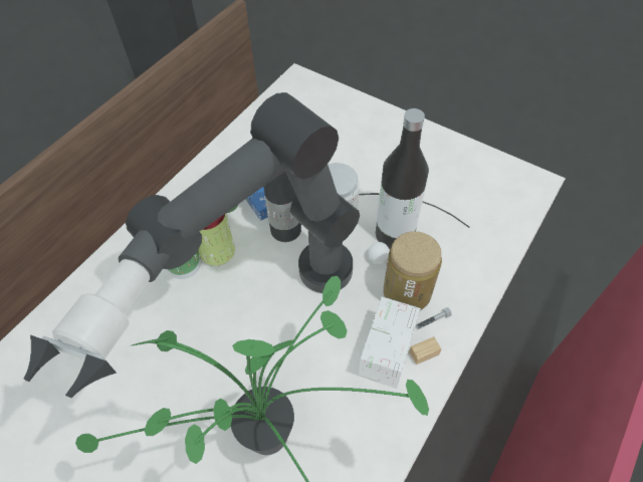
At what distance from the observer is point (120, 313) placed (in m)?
0.701

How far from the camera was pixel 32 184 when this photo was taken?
3.386 ft

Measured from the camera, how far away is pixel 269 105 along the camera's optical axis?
66.5cm

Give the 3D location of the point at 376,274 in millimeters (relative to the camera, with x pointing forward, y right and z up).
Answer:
(1008, 100, -61)

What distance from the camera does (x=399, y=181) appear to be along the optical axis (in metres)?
0.883

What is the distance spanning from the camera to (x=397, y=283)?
895 mm

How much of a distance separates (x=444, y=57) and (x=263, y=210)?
1.851 metres

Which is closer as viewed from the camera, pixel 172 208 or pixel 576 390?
pixel 172 208

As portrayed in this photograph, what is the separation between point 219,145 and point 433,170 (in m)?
0.459

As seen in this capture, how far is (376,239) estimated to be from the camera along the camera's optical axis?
3.452 ft

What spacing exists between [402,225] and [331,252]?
0.147m

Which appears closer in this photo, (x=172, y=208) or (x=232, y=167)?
(x=232, y=167)

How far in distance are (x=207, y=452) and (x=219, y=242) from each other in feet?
1.120

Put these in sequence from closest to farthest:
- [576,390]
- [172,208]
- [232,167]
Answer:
1. [232,167]
2. [172,208]
3. [576,390]

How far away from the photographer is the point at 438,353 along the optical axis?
2.987 ft

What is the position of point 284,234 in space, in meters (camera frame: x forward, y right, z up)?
(1.030, -0.068, 0.012)

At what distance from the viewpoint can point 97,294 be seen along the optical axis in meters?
0.715

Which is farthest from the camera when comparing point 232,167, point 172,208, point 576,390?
point 576,390

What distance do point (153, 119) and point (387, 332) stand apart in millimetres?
725

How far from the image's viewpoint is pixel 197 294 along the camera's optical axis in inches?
39.01

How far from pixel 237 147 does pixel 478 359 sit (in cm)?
104.3

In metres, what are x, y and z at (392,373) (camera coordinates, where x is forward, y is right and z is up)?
(0.842, 0.108, -0.201)
